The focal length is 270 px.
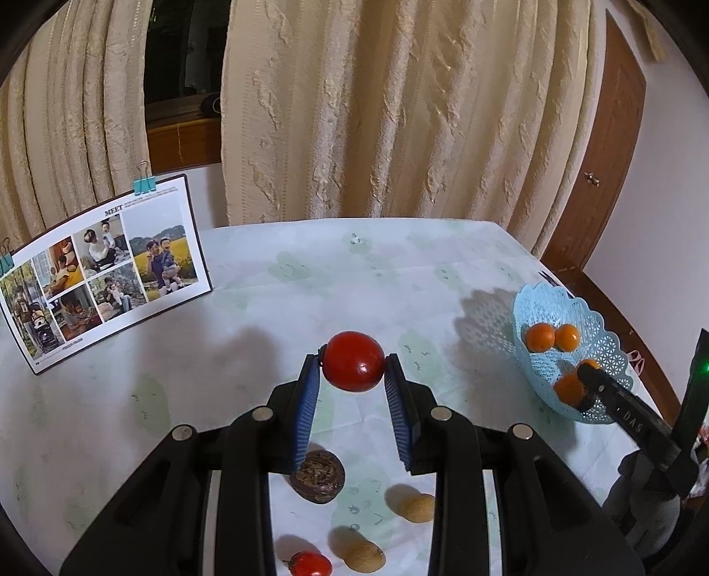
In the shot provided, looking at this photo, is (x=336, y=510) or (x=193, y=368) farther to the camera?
(x=193, y=368)

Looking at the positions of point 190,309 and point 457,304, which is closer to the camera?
point 190,309

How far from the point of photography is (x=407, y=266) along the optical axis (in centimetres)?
38.6

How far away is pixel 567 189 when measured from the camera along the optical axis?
0.738 metres

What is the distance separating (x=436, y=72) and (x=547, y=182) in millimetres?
574

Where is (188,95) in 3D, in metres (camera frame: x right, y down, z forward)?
(-0.426, -0.513, 0.475)

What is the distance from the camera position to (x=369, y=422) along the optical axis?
0.695 feet

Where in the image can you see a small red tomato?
(310, 563)

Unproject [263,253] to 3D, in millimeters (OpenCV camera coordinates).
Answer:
(-121, -54, 361)

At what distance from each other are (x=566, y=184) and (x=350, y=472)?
111.7 cm

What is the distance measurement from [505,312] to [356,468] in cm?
28.6

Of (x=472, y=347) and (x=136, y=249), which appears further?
(x=472, y=347)

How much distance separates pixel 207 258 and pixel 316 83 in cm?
36.8

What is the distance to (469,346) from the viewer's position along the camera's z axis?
287mm

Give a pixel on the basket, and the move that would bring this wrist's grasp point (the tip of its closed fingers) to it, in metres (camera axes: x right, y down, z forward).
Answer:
(545,295), offset (0.269, -0.031, 0.179)

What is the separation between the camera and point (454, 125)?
1.689ft

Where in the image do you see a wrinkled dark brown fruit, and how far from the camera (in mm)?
(318, 476), 154 mm

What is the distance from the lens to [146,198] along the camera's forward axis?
212 millimetres

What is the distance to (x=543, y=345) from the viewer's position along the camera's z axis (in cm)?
26.6

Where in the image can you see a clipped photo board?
[107,270]

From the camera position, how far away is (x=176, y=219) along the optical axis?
24.3 centimetres
